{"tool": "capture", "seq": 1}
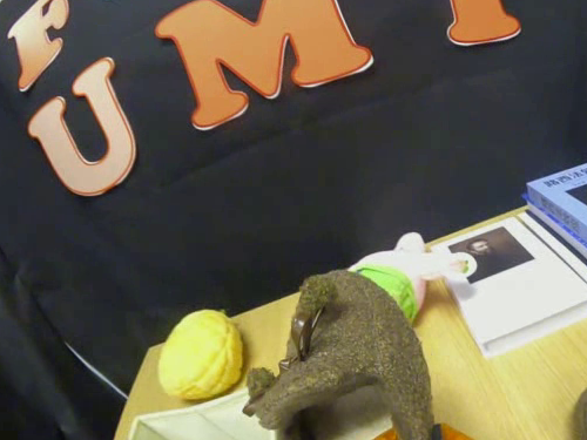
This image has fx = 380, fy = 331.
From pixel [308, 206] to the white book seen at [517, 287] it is 45.7 cm.
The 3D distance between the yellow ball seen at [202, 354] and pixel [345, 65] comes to 61.2 cm.
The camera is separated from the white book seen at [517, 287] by 42.7 cm.
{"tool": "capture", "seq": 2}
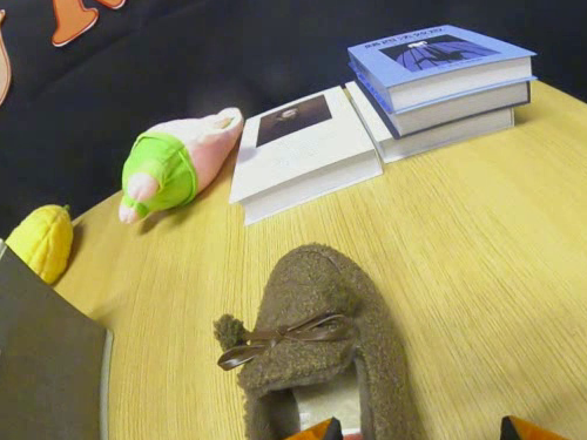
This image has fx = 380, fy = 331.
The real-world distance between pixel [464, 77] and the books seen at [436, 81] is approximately 2.8 cm.
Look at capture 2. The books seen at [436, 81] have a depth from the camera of 33.1 cm.
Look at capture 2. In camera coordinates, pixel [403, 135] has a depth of 37.5 cm.
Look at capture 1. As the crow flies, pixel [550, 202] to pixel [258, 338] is 55.5 cm.
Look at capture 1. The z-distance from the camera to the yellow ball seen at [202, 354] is 56.0 cm.
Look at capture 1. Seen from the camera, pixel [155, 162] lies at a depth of 77.1 cm.
